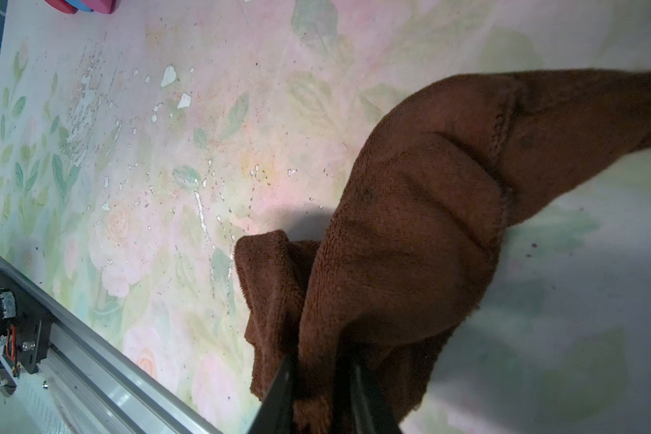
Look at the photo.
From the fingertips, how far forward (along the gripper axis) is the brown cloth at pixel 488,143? 41 millimeters
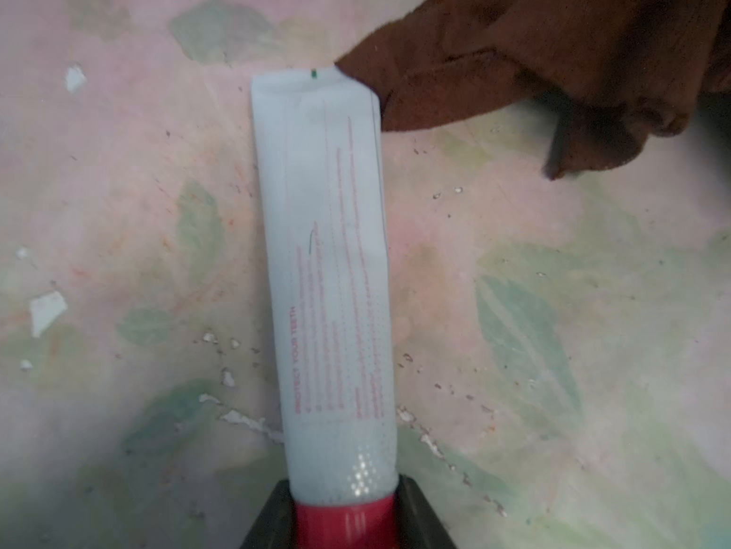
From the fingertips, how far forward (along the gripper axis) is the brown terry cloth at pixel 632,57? 51 millimeters
